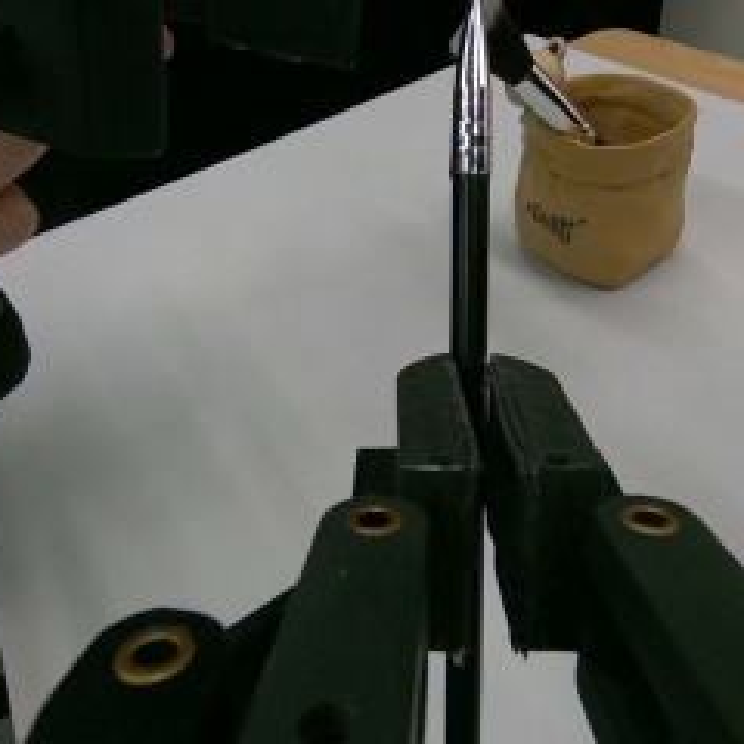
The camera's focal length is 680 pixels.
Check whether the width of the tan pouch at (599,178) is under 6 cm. nope
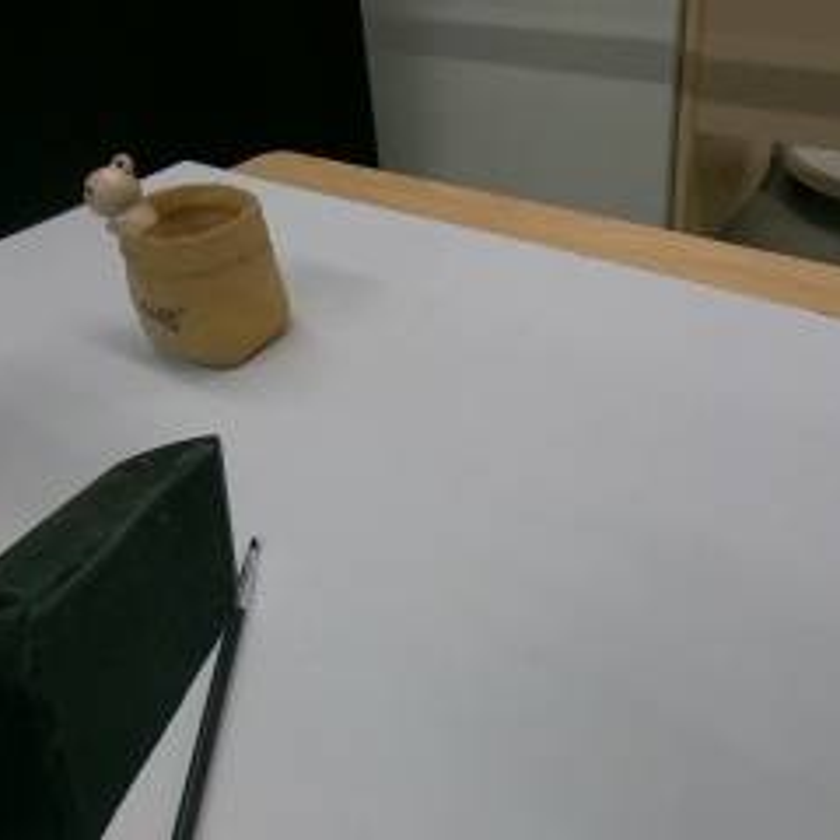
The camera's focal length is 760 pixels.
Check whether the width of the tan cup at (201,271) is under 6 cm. nope
